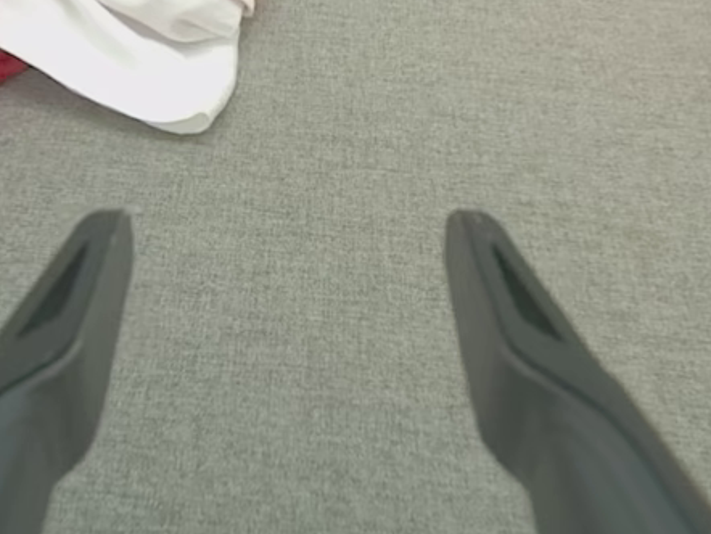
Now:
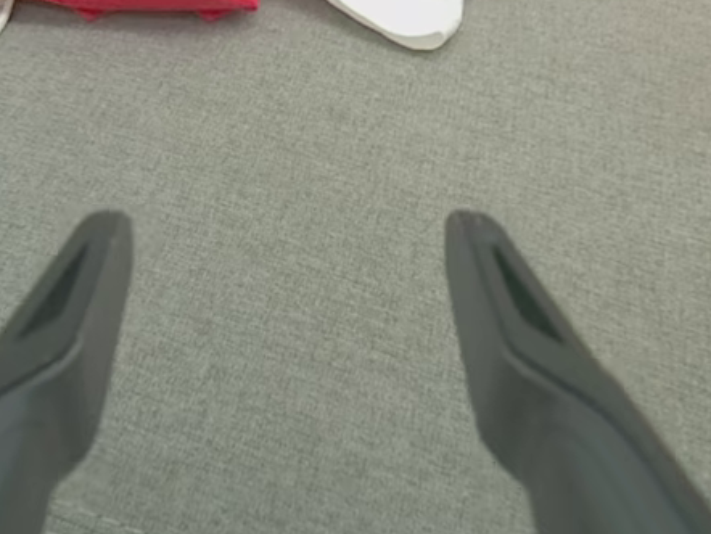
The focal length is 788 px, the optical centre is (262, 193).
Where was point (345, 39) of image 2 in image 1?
[95, 135]
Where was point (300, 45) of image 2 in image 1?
[38, 157]
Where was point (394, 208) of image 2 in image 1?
[168, 371]
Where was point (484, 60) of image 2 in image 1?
[268, 129]
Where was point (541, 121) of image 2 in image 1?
[340, 201]
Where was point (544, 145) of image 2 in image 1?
[346, 235]
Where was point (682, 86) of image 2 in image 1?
[499, 115]
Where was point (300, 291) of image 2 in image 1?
[52, 529]
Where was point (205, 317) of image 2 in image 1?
out of view
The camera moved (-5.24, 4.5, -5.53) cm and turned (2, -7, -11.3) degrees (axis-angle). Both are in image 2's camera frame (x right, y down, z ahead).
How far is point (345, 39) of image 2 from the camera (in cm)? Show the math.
Same point in image 1: (95, 135)
Lens distortion: small
Without the rotation = (95, 135) rotated by (-2, 7, 11.3) degrees = (205, 142)
Disparity in x = 205 - 345 = -140 px
Pixels from centre = 205 - 262 = -57 px
Depth = (focal length · move right - pixels from centre · move ahead) / disparity = (788 · (-5.24) - (-57) · (-5.53)) / (-140) = (-4129.12 - 315.21) / (-140) = -4444.33 / (-140) = 31.7 cm
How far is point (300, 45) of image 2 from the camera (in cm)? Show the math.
Same point in image 1: (38, 157)
Lens distortion: small
Without the rotation = (38, 157) rotated by (-2, 7, 11.3) degrees = (147, 152)
Disparity in x = 147 - 300 = -153 px
Pixels from centre = 147 - 262 = -115 px
Depth = (focal length · move right - pixels from centre · move ahead) / disparity = (788 · (-5.24) - (-115) · (-5.53)) / (-153) = (-4129.12 - 635.95) / (-153) = -4765.07 / (-153) = 31.1 cm
